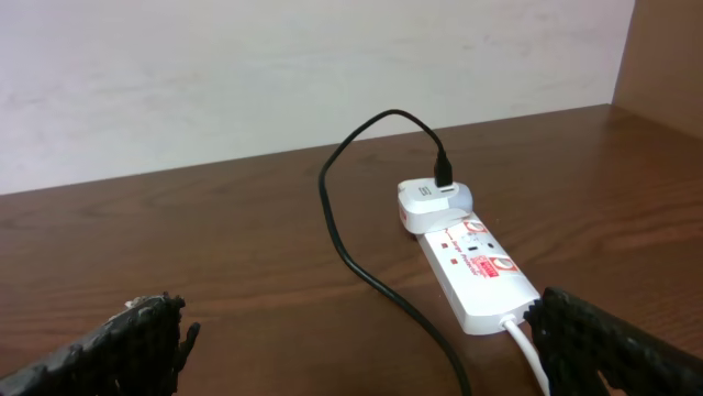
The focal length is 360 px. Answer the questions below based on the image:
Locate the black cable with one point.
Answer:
[342,252]

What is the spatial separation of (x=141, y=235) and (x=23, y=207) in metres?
0.268

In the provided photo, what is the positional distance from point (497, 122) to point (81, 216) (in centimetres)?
66.9

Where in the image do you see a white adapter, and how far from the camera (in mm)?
[434, 204], 338 mm

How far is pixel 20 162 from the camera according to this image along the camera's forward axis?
56.0cm

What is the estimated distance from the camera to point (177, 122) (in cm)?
56.5

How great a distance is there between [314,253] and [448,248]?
0.451 feet

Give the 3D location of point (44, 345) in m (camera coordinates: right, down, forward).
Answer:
(-0.266, 0.131, 0.310)

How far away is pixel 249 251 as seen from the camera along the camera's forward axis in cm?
39.0

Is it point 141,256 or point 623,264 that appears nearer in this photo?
point 623,264

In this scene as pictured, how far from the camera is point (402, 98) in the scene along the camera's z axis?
601mm

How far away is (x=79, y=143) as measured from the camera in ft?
1.836

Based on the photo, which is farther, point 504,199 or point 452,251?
point 504,199

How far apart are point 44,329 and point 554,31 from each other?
77.6 cm

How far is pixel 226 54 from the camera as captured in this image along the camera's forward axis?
1.733ft

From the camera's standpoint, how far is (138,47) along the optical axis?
508 millimetres

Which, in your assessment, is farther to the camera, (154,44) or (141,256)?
(154,44)

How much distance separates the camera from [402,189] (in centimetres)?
36.7

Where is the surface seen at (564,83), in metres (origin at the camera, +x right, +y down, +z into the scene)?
(0.383, -0.201, 0.628)
